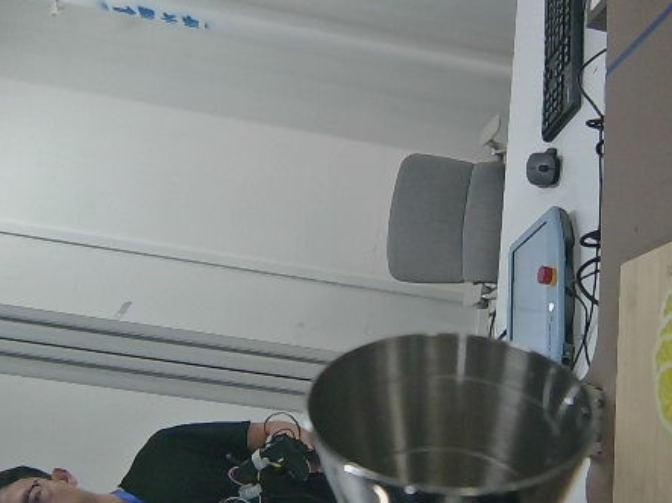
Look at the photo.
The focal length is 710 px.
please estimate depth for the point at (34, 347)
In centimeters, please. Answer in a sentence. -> The point at (34, 347) has a depth from the camera of 65.3 cm.
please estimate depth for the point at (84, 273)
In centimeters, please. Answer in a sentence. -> The point at (84, 273) has a depth from the camera of 264.3 cm.
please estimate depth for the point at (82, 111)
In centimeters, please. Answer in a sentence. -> The point at (82, 111) has a depth from the camera of 275.5 cm.
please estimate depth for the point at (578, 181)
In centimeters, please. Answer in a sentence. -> The point at (578, 181) has a depth from the camera of 110.4 cm.
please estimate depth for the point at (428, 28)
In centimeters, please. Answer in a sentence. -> The point at (428, 28) has a depth from the camera of 259.6 cm.
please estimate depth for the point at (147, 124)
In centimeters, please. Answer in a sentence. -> The point at (147, 124) has a depth from the camera of 276.2 cm.
